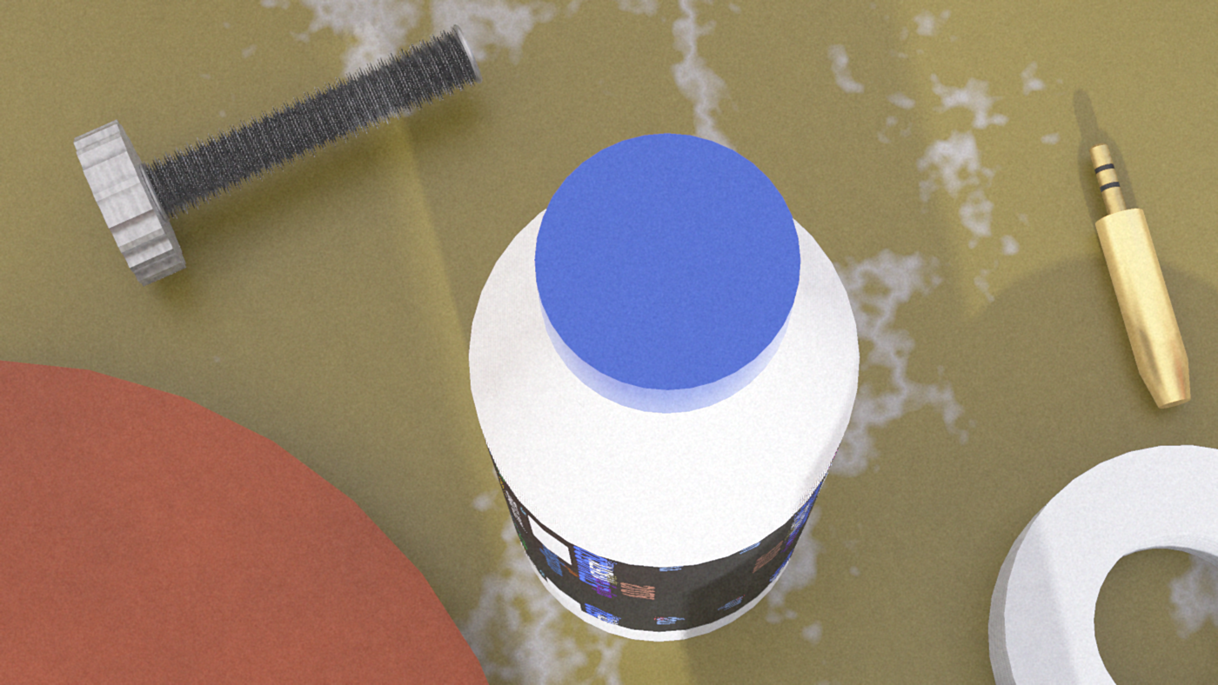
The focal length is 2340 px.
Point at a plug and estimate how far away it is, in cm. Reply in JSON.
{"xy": [1141, 290], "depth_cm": 41.5}
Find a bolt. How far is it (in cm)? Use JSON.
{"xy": [253, 149], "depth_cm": 41.3}
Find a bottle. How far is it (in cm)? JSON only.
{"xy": [663, 385], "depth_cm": 26.0}
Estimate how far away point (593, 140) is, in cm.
43.2
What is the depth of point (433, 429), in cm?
42.0
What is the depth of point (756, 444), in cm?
29.0
